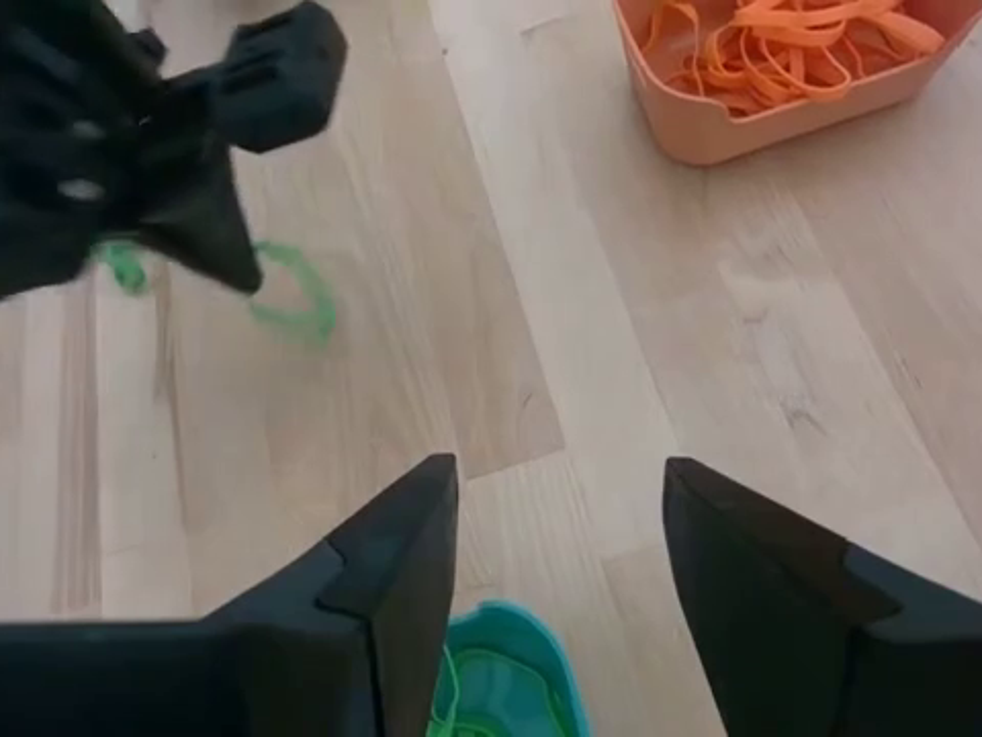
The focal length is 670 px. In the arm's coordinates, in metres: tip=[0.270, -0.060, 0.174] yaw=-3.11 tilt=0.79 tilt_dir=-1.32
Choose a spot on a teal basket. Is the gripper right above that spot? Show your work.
Teal basket: pixel (506, 686)
Spot straight below the gripper: (624, 589)
Gap right in the picture ≈ -0.048 m
Gap up in the picture ≈ -0.036 m
Picture right, in the arm's axes = (cos(yaw), sin(yaw)) = (cos(-3.11), sin(-3.11)) = (-1.000, -0.032)
Picture up, in the arm's axes = (-sin(yaw), cos(yaw)) = (0.032, -1.000)
Move = gap right × picture right + gap up × picture up = -0.048 × (-1.000, -0.032) + (-0.036) × (0.032, -1.000) = (0.047, 0.038) m
Target = tip + move = (0.270, -0.060) + (0.047, 0.038) = (0.317, -0.022) m
Distance to move = √(0.047² + 0.038²) = 0.060 m
Lined up (within 0.02 m)? 0.060 ≥ 0.02, so no
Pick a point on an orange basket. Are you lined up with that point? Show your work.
Orange basket: pixel (700, 136)
Spot straight below the gripper: (624, 589)
Gap right in the picture ≈ 0.049 m
Gap up in the picture ≈ 0.195 m
Picture right, in the arm's axes = (cos(yaw), sin(yaw)) = (cos(-3.11), sin(-3.11)) = (-1.000, -0.032)
Picture up, in the arm's axes = (-sin(yaw), cos(yaw)) = (0.032, -1.000)
Move = gap right × picture right + gap up × picture up = 0.049 × (-1.000, -0.032) + 0.195 × (0.032, -1.000) = (-0.043, -0.197) m
Target = tip + move = (0.270, -0.060) + (-0.043, -0.197) = (0.227, -0.257) m
Distance to move = √((-0.043)² + (-0.197)²) = 0.202 m
Lined up (within 0.02 m)? 0.202 ≥ 0.02, so no
